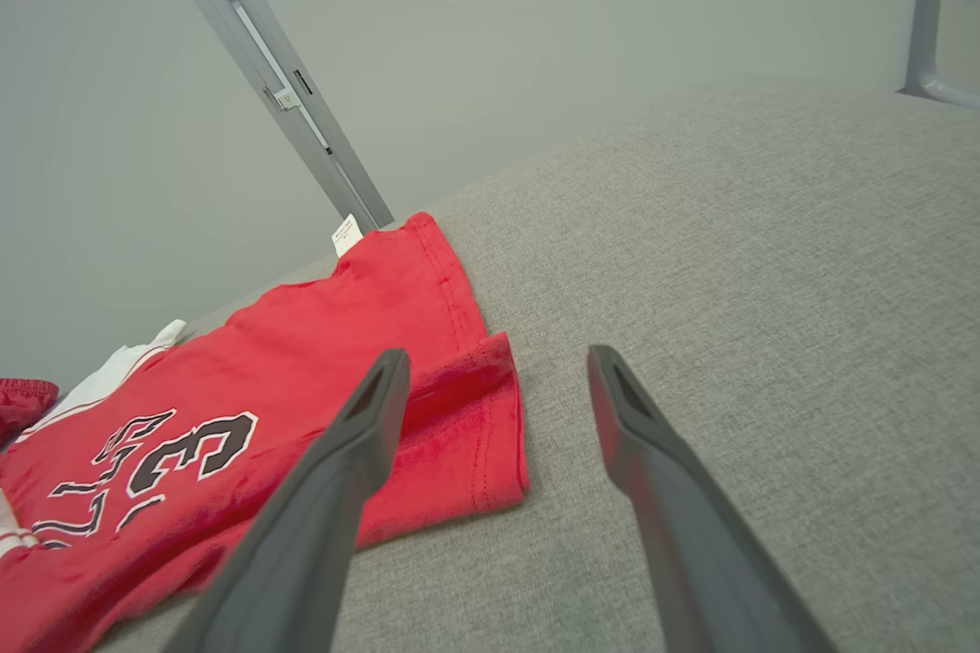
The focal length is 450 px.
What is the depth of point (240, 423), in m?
0.257
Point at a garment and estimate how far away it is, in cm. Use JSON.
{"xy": [137, 492], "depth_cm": 24.3}
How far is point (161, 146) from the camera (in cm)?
63.5
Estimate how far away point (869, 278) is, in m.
0.177
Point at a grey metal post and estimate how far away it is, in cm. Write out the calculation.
Location: (266, 62)
Endpoints: (276, 122), (320, 94)
Apparent span = sqrt((320 - 276)^2 + (122 - 94)^2) = 52 px
True span: about 7.6 cm
Distance from the camera = focal length * true span / apparent span = 450 * 7.6 / 52 = 65.8 cm
